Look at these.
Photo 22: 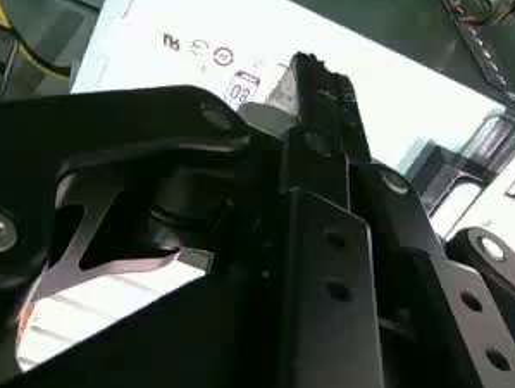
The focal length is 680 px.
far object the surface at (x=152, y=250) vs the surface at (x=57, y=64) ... the surface at (x=57, y=64)
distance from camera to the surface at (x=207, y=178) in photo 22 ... 4.6 inches
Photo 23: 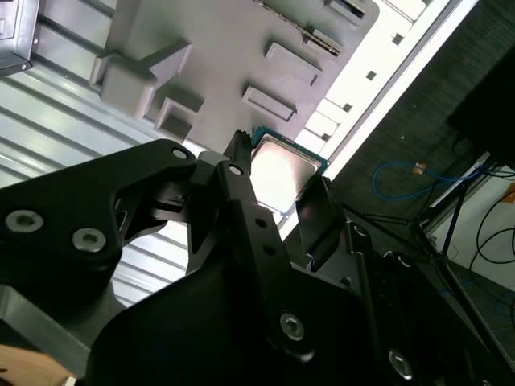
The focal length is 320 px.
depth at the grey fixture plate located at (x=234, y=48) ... 12.3 inches
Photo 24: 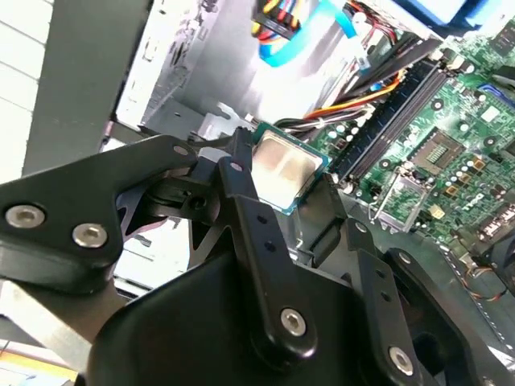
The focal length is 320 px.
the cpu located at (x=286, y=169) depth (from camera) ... 5.8 inches
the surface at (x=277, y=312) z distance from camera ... 2.5 inches
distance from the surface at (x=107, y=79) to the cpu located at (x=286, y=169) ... 3.7 inches
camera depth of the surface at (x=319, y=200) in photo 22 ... 3.9 inches
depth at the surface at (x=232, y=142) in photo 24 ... 5.5 inches
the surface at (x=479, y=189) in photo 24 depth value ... 14.0 inches
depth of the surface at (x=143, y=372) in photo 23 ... 2.1 inches
